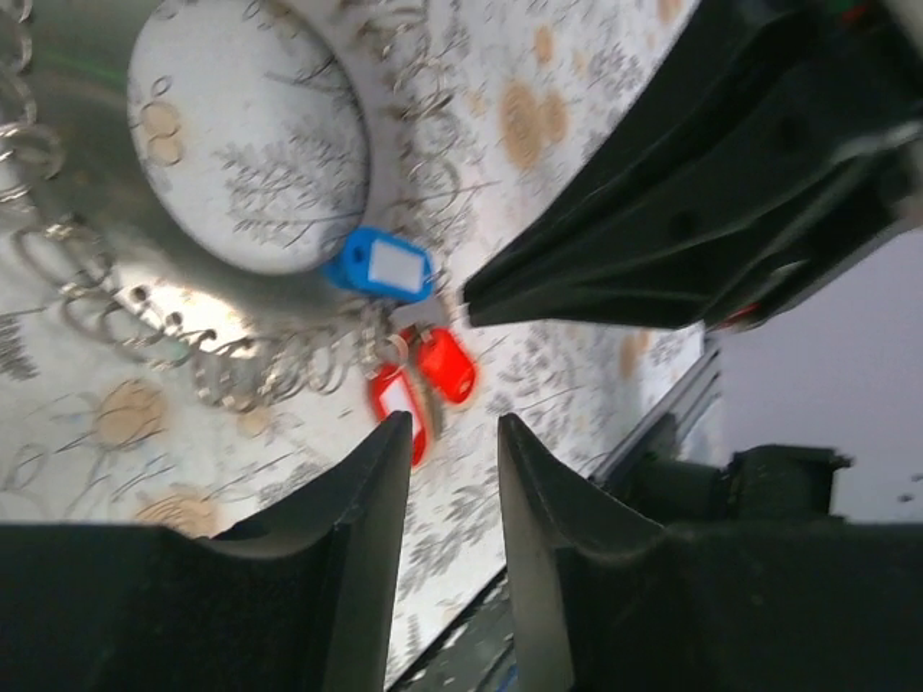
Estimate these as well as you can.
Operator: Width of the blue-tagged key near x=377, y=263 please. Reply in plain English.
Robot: Best guess: 2.3 centimetres.
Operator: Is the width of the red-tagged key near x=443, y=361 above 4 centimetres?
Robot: no
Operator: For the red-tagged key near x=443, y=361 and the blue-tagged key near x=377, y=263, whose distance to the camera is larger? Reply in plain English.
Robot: That's the red-tagged key.
